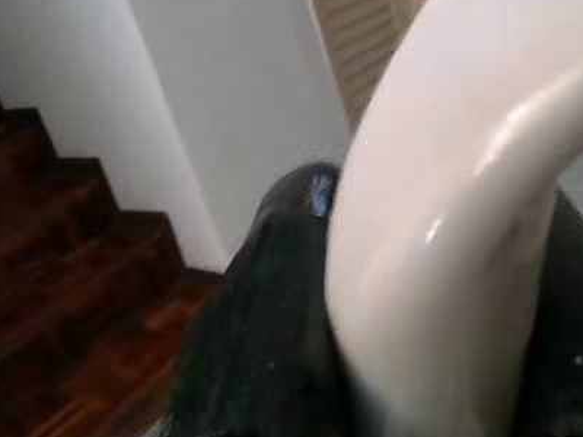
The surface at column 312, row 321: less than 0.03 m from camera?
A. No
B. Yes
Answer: A
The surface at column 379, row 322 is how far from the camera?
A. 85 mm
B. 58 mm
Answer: B
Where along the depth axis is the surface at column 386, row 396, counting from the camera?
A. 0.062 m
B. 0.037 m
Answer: A
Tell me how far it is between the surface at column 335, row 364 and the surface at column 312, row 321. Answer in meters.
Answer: 0.005 m
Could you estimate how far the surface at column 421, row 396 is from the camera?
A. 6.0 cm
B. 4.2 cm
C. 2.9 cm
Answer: A
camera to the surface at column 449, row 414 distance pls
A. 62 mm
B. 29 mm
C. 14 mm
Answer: A
